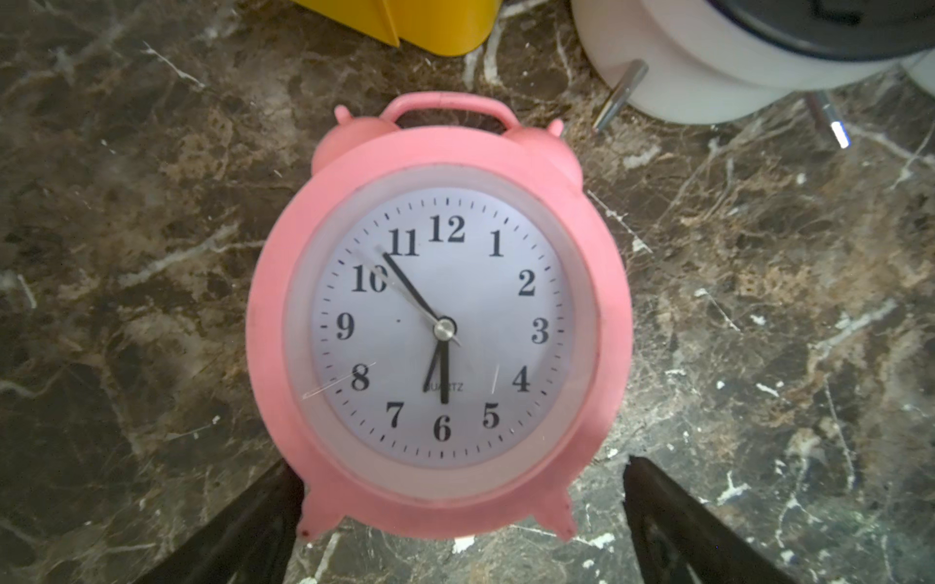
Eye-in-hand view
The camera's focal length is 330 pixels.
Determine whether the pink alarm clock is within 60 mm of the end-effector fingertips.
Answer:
Yes
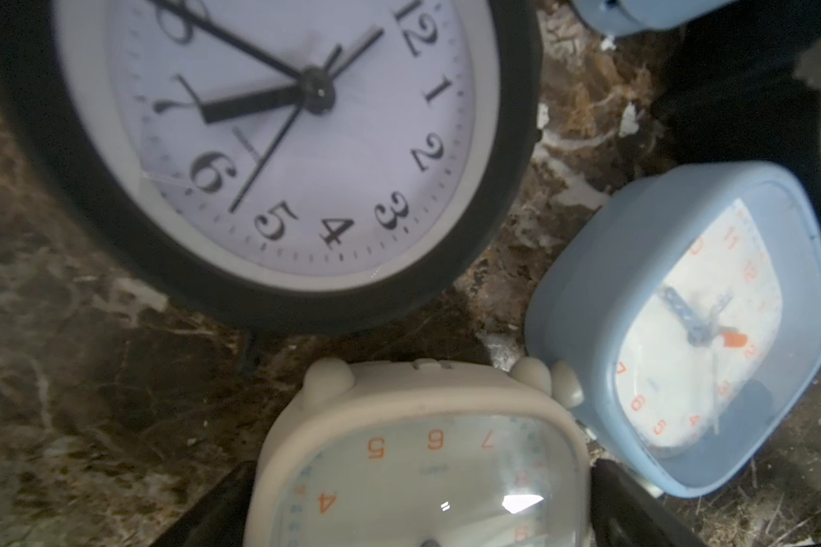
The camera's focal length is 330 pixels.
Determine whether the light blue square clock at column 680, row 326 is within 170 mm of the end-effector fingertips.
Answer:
Yes
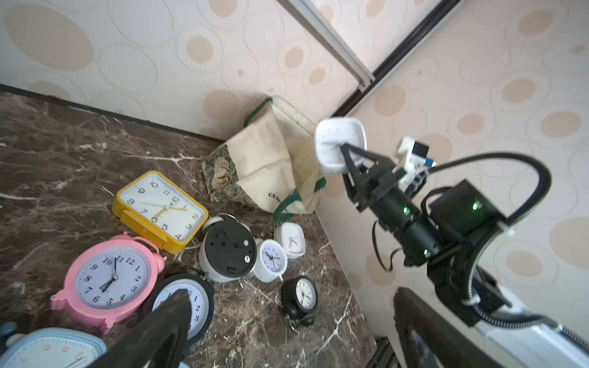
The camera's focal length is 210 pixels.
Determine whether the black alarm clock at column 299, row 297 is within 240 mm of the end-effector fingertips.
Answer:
No
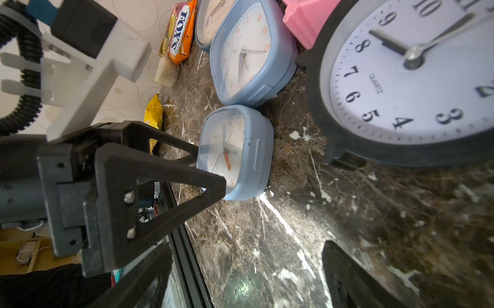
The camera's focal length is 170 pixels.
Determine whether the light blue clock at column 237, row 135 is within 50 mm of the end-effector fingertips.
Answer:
No
